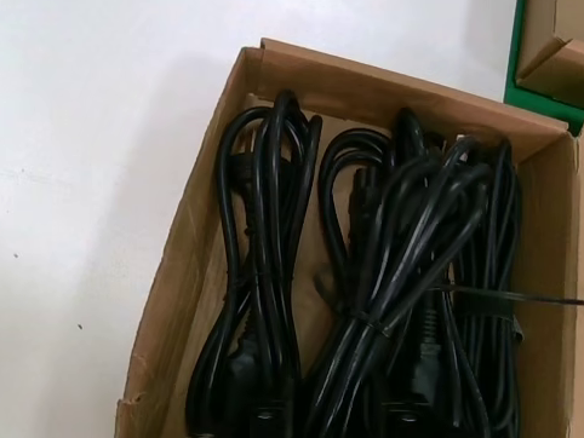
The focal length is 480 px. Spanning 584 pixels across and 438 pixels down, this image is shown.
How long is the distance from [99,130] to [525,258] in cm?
25.8

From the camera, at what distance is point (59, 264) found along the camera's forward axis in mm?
262

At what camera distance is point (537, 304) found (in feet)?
0.819

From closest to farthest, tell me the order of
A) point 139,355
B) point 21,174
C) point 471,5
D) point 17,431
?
point 139,355 < point 17,431 < point 21,174 < point 471,5

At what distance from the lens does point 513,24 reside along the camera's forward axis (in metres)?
0.334

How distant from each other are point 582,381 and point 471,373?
5.1cm

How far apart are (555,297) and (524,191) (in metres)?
0.070

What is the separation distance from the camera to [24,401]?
0.245 meters

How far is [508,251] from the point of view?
25.7cm

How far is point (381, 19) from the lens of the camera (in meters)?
0.321

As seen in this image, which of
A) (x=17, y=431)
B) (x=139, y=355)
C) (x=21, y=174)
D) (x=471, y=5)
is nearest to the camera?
(x=139, y=355)

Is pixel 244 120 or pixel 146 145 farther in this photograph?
pixel 146 145

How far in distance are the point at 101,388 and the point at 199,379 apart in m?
0.055

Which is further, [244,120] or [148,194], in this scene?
[148,194]

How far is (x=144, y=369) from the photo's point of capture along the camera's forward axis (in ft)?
0.693

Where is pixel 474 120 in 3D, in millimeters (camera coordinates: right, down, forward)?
(102, -55, 260)

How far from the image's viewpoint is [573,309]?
0.232 meters

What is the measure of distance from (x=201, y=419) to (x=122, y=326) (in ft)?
0.217

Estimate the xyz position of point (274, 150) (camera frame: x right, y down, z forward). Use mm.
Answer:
(-9, -35, 241)

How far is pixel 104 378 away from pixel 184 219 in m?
0.099

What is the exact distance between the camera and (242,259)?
10.13 inches

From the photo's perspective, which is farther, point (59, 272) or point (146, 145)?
point (146, 145)

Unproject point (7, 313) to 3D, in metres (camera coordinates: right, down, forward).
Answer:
(-0.149, 0.050, 0.253)
